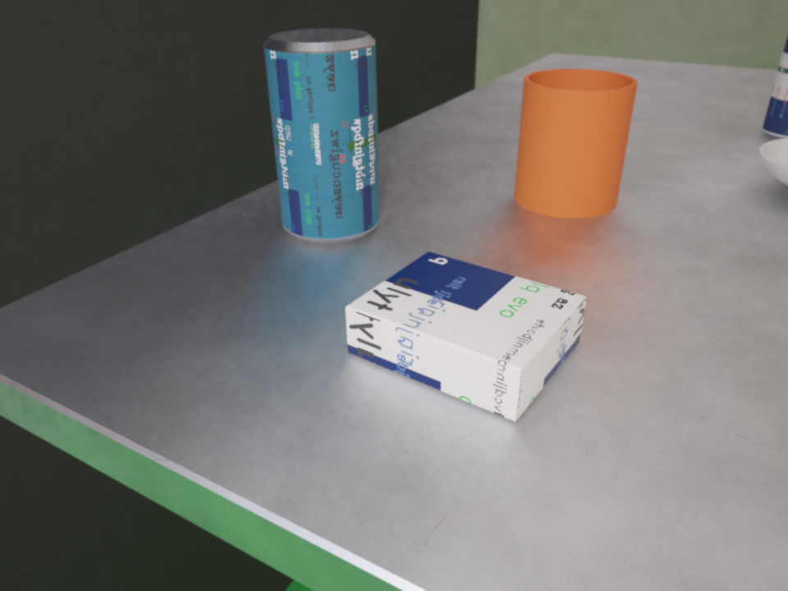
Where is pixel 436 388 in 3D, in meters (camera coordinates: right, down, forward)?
(0.019, 0.041, 0.282)

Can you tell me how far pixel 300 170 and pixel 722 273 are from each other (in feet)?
0.840

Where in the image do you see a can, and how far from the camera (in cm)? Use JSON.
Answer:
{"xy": [325, 131], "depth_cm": 37.6}

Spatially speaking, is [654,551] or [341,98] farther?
[341,98]

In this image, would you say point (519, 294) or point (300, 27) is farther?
point (300, 27)

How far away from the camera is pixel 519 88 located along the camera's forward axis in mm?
810

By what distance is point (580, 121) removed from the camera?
414 millimetres

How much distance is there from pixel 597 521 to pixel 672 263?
0.215 meters

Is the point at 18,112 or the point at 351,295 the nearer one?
the point at 351,295

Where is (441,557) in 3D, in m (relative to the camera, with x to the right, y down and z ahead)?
(0.015, 0.084, 0.207)

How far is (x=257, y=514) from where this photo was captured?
226 millimetres

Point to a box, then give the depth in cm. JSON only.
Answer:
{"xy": [467, 331], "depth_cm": 27.4}

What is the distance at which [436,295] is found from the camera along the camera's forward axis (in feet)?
0.987

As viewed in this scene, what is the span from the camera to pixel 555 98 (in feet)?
1.357

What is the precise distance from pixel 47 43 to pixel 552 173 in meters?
0.379

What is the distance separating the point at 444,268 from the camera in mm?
325

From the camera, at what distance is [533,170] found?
0.446m

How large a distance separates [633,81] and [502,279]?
0.672 feet

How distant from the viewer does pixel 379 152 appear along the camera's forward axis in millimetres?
584
